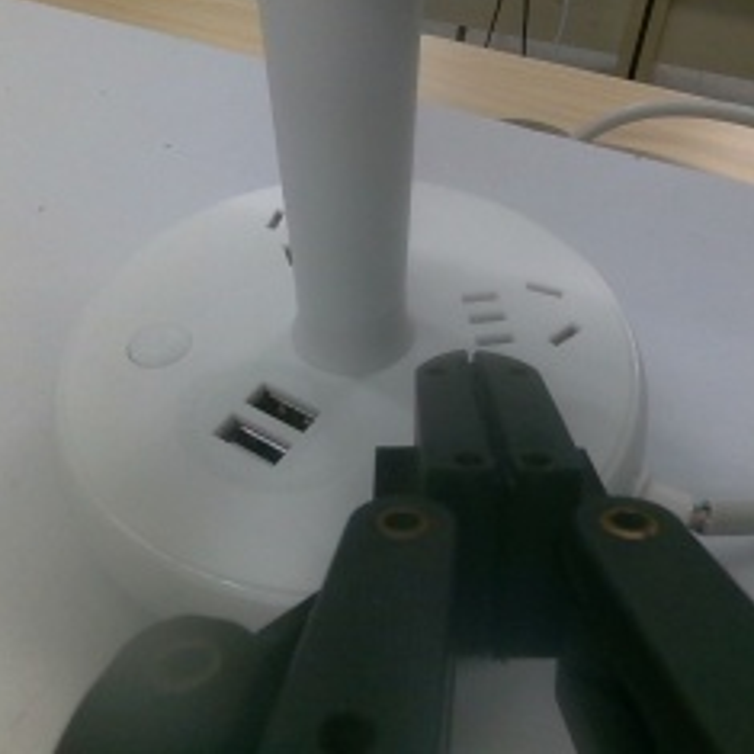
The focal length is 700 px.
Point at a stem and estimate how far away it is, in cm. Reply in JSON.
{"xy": [341, 178], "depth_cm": 10.4}
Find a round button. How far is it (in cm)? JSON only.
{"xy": [155, 351], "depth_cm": 13.5}
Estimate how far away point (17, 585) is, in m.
0.133
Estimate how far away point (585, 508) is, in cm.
7.2
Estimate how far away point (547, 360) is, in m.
0.136
